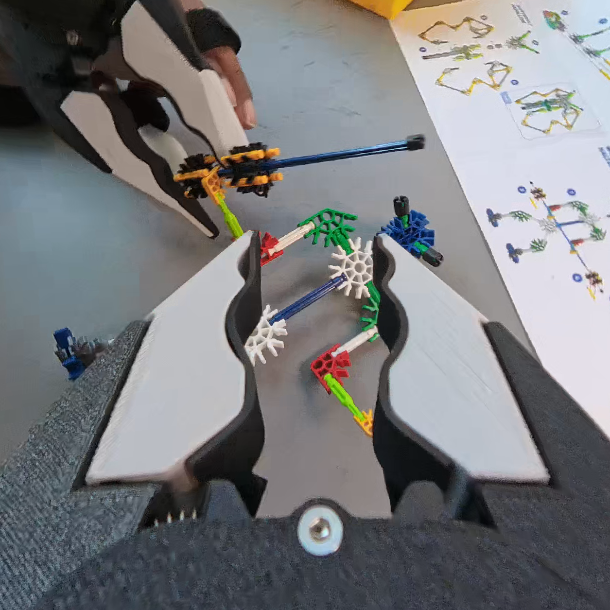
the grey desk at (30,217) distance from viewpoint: 28.4 cm
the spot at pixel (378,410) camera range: 7.9 cm
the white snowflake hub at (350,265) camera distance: 25.2 cm
